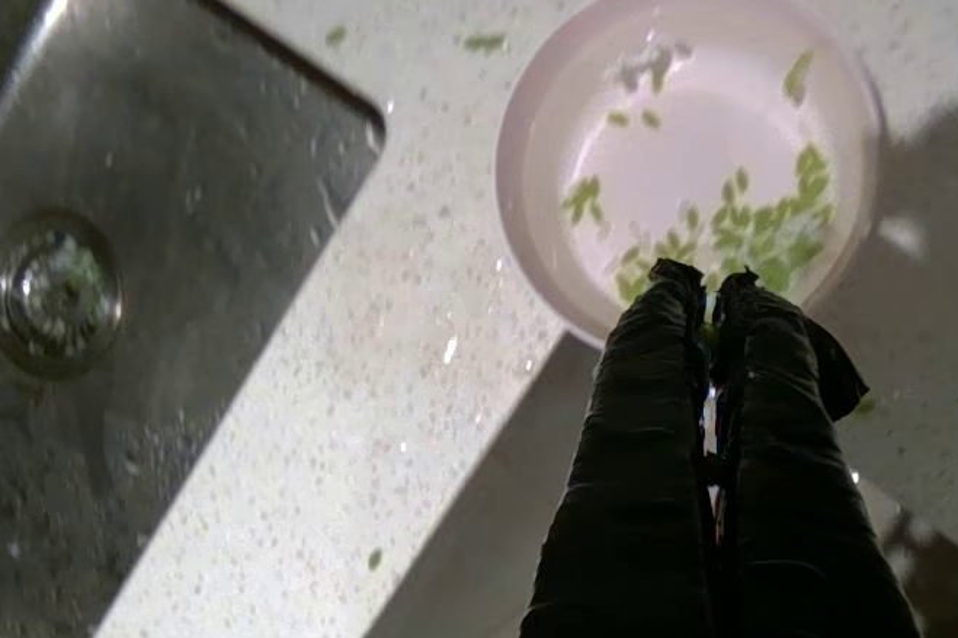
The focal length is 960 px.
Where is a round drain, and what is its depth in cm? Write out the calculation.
Pixel: (53, 287)
Opposite edges: (53, 212), (53, 378)
Span in the image = 378 - 212 = 166 px
Actual span ~ 11.6 cm
Distance = focal length * actual span / span in the image = 960 * 11.6 / 166 = 67.1 cm
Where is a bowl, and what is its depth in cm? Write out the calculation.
Pixel: (692, 122)
Opposite edges: (498, 183), (882, 118)
Span in the image = sqrt((882 - 498)**2 + (183 - 118)**2) = 389 px
Actual span ~ 13.6 cm
Distance = focal length * actual span / span in the image = 960 * 13.6 / 389 = 33.6 cm
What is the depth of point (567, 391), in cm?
36.9
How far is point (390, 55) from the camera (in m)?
0.366
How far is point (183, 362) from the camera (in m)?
0.640
